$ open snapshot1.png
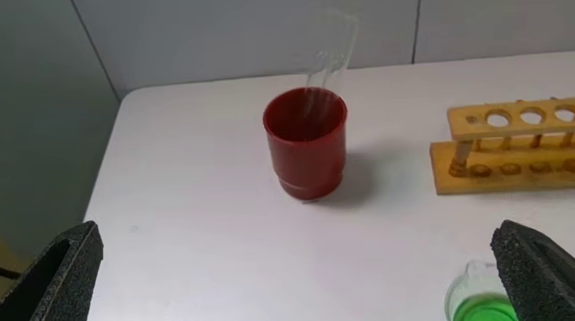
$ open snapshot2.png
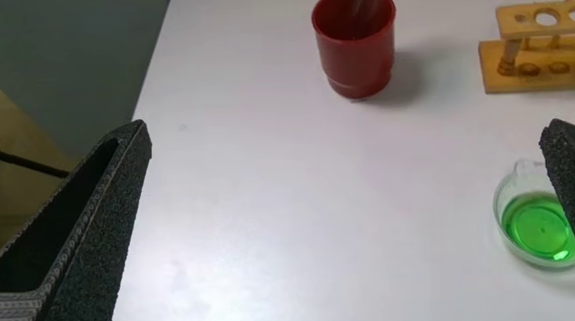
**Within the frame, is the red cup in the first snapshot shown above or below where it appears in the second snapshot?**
below

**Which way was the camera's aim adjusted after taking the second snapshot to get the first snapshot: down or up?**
up

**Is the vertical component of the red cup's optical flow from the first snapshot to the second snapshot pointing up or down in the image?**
up

